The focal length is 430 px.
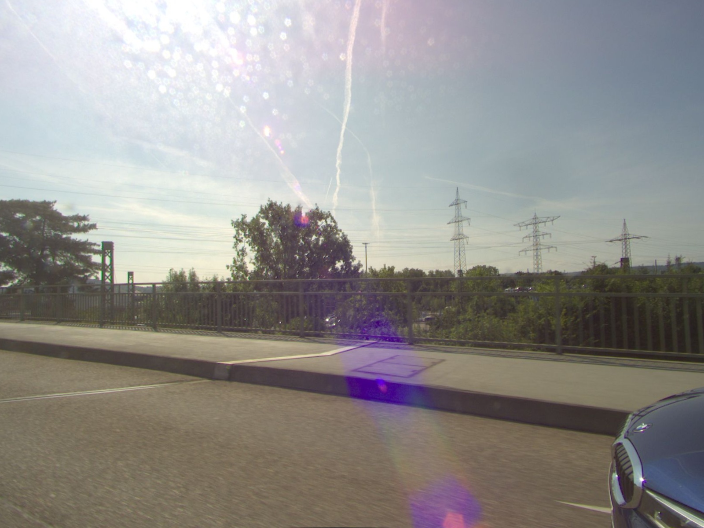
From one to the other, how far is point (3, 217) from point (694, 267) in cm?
4786

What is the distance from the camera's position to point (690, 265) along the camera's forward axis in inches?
1064

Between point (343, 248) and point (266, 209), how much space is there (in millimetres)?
10647

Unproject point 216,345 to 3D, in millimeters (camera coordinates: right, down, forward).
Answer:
(-2547, 1472, 7969)

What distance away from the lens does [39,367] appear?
280 inches

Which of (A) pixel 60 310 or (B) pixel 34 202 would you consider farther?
(B) pixel 34 202

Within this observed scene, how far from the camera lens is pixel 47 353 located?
28.3ft

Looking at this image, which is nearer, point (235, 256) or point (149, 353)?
point (149, 353)

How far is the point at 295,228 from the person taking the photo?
51.2m

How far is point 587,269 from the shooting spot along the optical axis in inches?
986

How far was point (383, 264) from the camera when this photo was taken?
61.0 metres

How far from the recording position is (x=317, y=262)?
53.2 meters

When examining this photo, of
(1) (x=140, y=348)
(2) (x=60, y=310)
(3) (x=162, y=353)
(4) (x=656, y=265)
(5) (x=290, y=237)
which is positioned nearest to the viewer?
(3) (x=162, y=353)

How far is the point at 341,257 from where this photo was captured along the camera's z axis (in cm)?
5540

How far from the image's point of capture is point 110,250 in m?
16.5

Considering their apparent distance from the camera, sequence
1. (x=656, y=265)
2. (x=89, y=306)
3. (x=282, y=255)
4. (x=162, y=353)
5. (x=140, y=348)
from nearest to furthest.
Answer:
1. (x=162, y=353)
2. (x=140, y=348)
3. (x=89, y=306)
4. (x=656, y=265)
5. (x=282, y=255)

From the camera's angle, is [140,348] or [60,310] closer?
[140,348]

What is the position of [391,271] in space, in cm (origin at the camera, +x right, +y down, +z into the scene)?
(527, 93, 5850)

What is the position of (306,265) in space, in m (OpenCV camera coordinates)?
(-5.50, 0.16, 51.40)

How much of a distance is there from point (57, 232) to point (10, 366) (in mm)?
33253

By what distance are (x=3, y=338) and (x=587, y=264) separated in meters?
26.5

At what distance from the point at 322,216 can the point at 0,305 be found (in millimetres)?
41414

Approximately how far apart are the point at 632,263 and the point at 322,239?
3922 centimetres
